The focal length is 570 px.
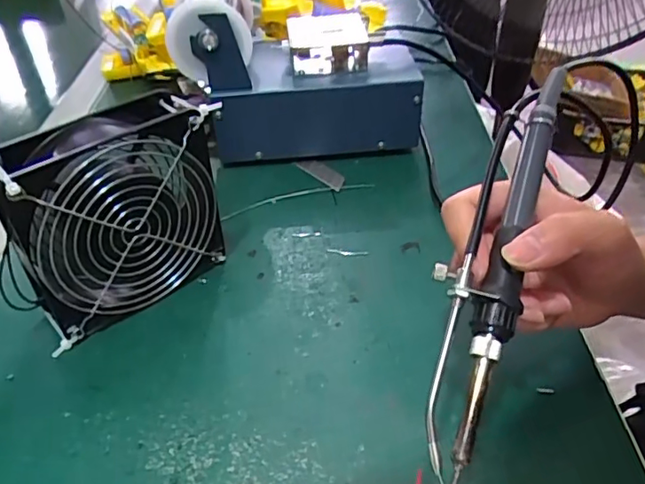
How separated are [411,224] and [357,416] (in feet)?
0.569

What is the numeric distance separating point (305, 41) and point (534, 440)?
1.338 feet

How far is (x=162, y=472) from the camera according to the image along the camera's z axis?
292mm

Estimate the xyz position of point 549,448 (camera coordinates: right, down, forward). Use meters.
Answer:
(0.123, 0.112, 0.305)

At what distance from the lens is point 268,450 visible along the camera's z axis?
0.299 m

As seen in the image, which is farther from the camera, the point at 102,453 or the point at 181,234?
the point at 181,234

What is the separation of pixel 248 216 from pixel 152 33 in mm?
269

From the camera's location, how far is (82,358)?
0.347 metres

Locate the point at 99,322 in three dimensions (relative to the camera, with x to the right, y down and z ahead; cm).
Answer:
(-14.2, 5.2, 36.2)

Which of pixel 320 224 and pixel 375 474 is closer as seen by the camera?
pixel 375 474

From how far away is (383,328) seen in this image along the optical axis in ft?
1.184

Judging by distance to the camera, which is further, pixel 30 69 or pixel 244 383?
pixel 30 69

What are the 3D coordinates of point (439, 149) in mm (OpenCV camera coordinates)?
(105, -82, 510)

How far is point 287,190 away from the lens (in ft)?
1.551

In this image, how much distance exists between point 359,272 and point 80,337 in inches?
7.40

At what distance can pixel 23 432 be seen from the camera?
31.0 centimetres

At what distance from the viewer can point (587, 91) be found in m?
1.629

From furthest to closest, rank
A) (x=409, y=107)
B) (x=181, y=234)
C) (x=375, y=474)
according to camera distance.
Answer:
1. (x=409, y=107)
2. (x=181, y=234)
3. (x=375, y=474)

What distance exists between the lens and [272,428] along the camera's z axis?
0.309 meters

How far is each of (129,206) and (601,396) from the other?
0.956 feet

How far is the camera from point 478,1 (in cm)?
75.0

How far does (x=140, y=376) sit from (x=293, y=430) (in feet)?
0.326

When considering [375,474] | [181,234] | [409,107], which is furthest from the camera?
[409,107]
